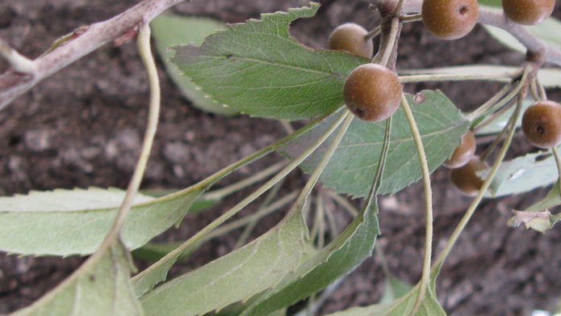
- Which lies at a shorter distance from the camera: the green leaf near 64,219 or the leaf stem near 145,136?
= leaf stem
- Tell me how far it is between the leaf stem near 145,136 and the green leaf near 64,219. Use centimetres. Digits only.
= 3.6
